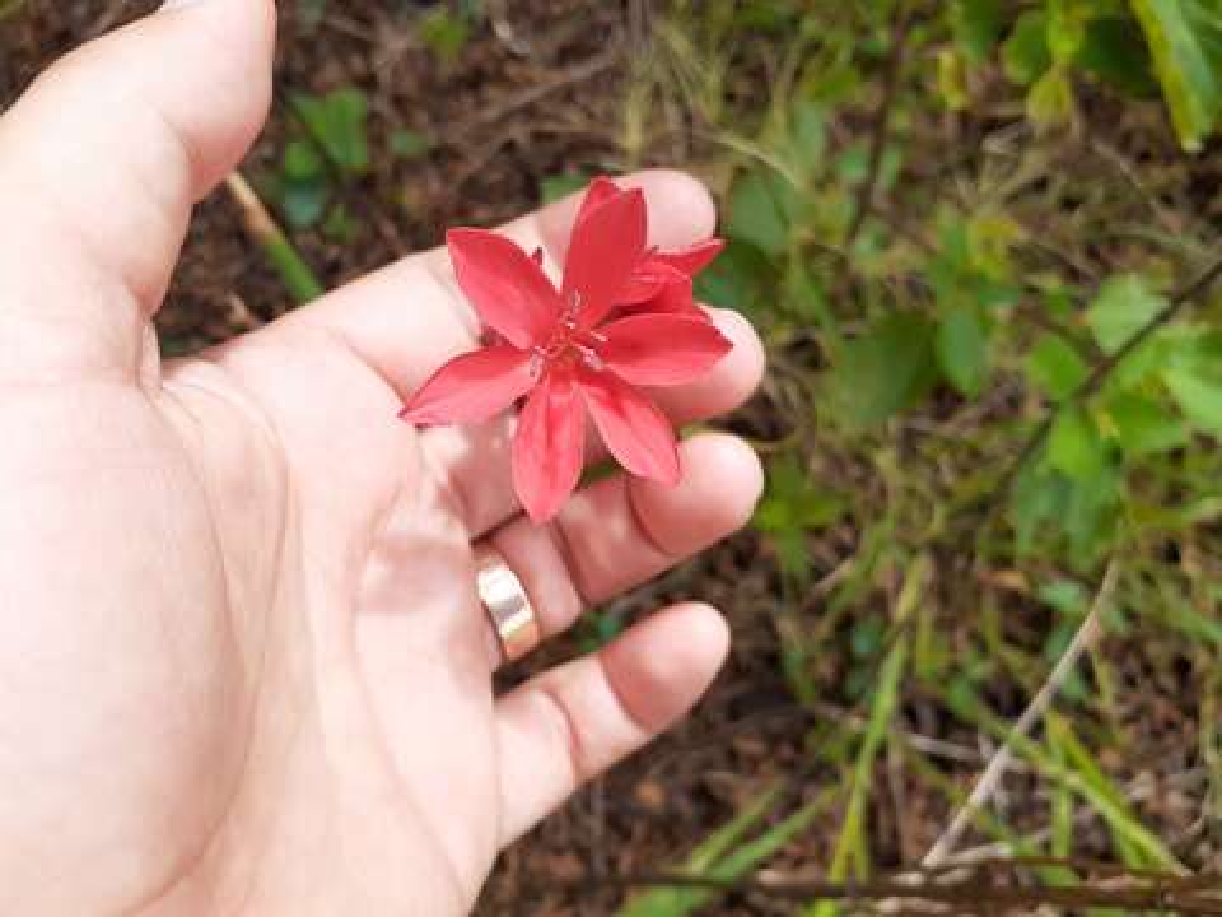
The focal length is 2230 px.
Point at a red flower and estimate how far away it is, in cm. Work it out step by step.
Location: (574, 347)
Edge pixels: (515, 487), (642, 197)
Apparent span = √((642 − 515)² + (487 − 197)²) = 317 px
Real span ≈ 4.8 cm
Depth = focal length × real span / apparent span = 2230 × 4.8 / 317 = 33.8 cm
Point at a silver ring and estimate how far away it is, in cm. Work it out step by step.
Location: (505, 604)
Edge pixels: (482, 546), (525, 653)
Apparent span = √((525 − 482)² + (653 − 546)²) = 115 px
Real span ≈ 2.0 cm
Depth = focal length × real span / apparent span = 2230 × 2.0 / 115 = 38.8 cm
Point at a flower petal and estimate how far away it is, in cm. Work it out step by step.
Location: (548, 447)
Edge pixels: (538, 520), (561, 370)
Apparent span = √((561 − 538)² + (520 − 370)²) = 152 px
Real span ≈ 2.3 cm
Depth = focal length × real span / apparent span = 2230 × 2.3 / 152 = 33.7 cm
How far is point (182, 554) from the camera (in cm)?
31.9
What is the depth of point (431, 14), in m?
0.483
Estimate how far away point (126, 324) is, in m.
0.324
